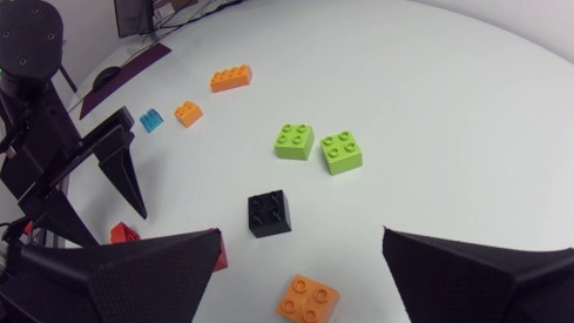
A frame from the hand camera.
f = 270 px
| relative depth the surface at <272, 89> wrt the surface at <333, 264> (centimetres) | 18 |
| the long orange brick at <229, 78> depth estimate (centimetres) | 40 |
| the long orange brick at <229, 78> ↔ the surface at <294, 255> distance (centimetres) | 30 |
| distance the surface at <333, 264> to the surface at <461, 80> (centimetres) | 29 |
